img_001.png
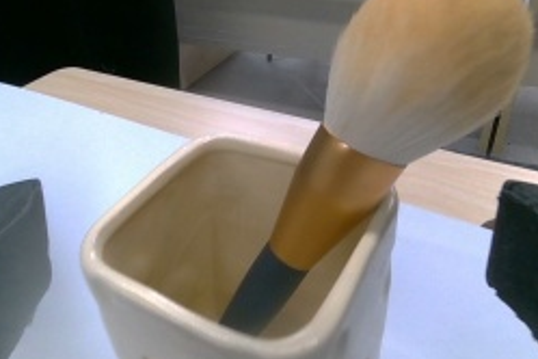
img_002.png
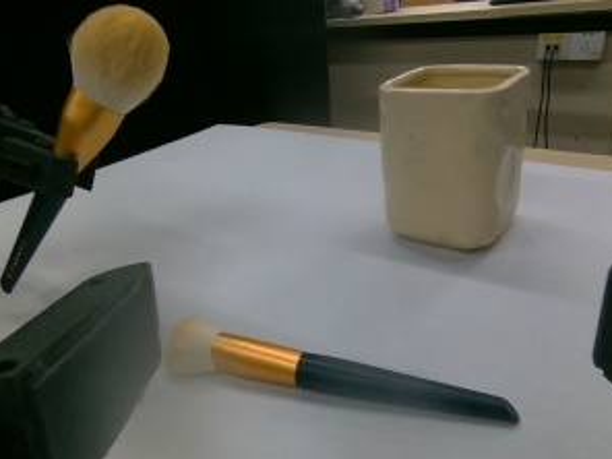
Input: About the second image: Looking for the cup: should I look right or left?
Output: right
